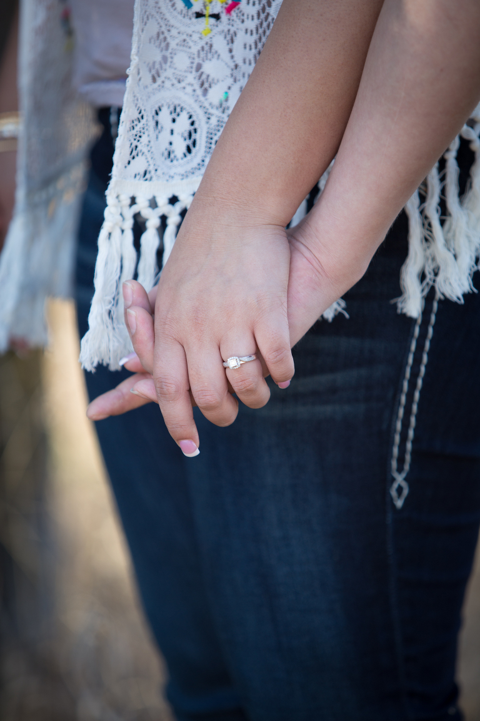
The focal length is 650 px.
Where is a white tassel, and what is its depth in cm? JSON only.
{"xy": [105, 296], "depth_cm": 37.8}
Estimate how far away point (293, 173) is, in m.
0.324
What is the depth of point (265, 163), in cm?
31.9
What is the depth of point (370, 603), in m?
0.431
